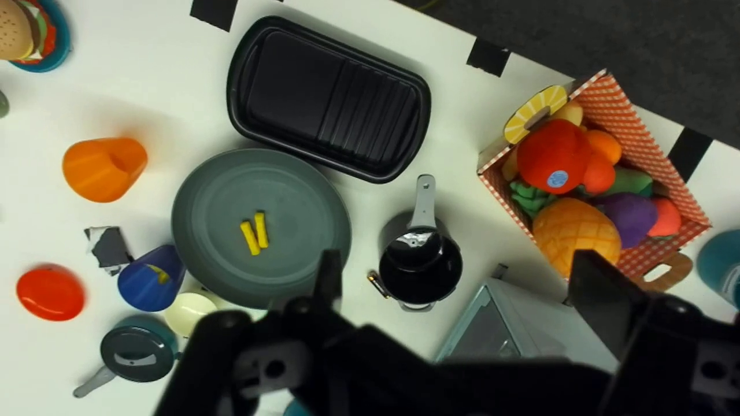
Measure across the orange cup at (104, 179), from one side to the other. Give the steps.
True size ≈ 7.9 cm
Edges: (104, 138), (104, 202)
Size in the image = 202 − 138 = 64 px
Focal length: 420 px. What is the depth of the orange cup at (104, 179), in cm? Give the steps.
Distance = focal length × true size / size in the image = 420 × 7.9 / 64 = 51.8 cm
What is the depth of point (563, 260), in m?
0.485
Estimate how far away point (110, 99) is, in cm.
55.3
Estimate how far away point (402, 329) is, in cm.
69.9
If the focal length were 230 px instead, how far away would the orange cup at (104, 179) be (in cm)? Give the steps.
Distance = focal length × true size / size in the image = 230 × 7.9 / 64 = 28.4 cm
